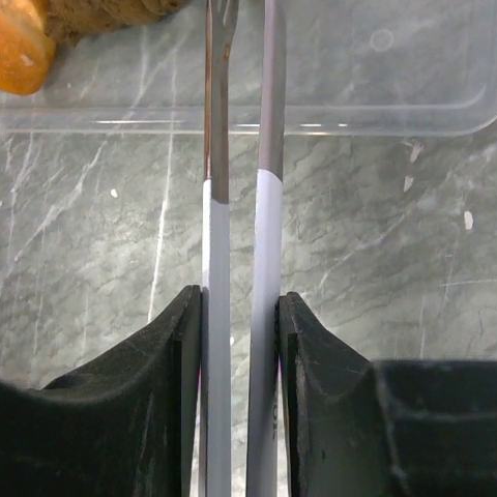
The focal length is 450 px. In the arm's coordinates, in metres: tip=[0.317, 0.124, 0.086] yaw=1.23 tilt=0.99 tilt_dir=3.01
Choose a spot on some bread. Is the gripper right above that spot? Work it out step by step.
Bread: pixel (6, 46)
Where the gripper would land: (299, 296)
Offset right in the image: about -0.150 m
Offset up in the image: about 0.135 m
Image right, in the arm's axes = (cos(yaw), sin(yaw)) = (cos(1.23), sin(1.23)) = (0.334, 0.942)
Image up, in the arm's axes = (-sin(yaw), cos(yaw)) = (-0.942, 0.334)
Move = offset right * image right + offset up * image up = -0.150 * (0.334, 0.942) + 0.135 * (-0.942, 0.334) = (-0.177, -0.096) m
New position = tip + move = (0.317, 0.124) + (-0.177, -0.096) = (0.140, 0.028) m
Length of the move = sqrt((-0.177)^2 + (-0.096)^2) = 0.201 m
Lined up (within 0.02 m)? 0.201 >= 0.02, so no
